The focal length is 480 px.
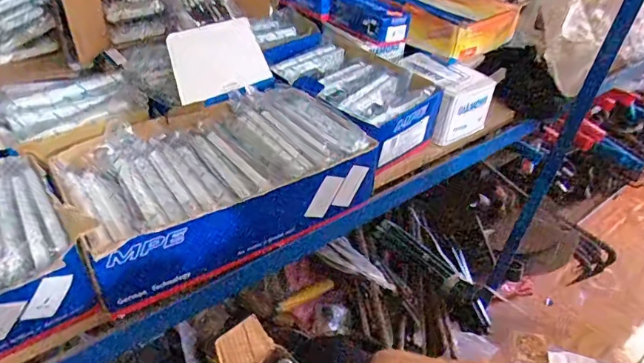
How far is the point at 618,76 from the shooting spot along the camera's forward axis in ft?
3.231

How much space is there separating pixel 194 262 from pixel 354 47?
0.415 meters

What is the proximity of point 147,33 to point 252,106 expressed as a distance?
202mm

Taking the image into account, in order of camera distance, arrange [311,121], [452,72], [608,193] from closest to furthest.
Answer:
[311,121] < [452,72] < [608,193]

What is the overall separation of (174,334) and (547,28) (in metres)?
0.859

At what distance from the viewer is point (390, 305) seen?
1009mm

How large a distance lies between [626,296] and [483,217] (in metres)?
0.636

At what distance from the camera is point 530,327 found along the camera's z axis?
1333 millimetres

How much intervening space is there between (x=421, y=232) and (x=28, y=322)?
0.919m

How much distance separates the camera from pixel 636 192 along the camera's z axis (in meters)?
1.705

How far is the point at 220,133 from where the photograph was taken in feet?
1.707

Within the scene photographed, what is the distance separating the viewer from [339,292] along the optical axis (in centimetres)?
102.5

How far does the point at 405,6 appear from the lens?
2.332ft

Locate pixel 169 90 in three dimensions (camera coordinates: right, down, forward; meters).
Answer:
(-0.180, -0.108, 0.562)

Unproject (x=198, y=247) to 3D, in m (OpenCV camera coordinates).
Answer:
(-0.108, 0.057, 0.418)

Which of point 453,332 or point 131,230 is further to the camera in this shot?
point 453,332

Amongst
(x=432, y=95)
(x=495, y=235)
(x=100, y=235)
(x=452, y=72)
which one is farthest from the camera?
(x=495, y=235)

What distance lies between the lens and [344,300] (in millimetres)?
1021

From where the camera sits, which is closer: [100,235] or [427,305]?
[100,235]

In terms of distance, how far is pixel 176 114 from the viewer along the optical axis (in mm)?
524

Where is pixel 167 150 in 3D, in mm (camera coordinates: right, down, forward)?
(-160, -32, 494)

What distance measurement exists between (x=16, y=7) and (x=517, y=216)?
116.1 cm

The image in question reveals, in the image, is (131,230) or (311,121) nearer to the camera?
(131,230)
